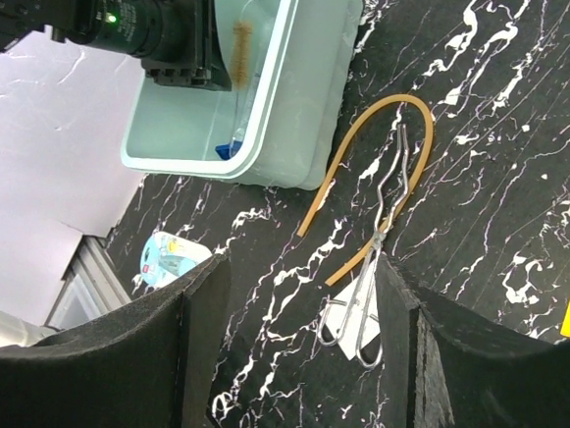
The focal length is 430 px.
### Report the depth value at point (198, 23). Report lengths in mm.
433 millimetres.

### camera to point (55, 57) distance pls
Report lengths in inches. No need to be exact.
Around 25 inches.

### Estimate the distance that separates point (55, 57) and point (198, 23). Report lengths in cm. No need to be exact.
Just about 30 centimetres.

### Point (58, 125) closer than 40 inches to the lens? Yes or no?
yes

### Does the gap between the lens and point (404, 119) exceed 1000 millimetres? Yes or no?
no

